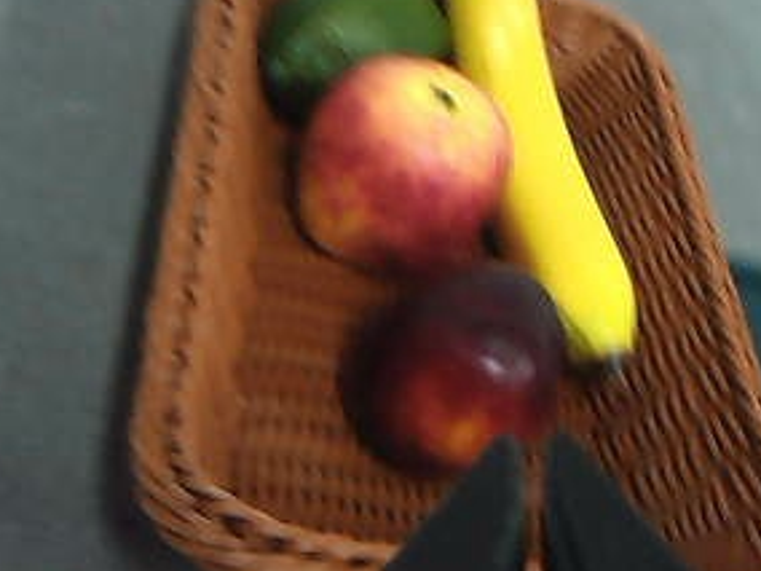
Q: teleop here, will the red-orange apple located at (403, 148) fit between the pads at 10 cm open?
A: Yes.
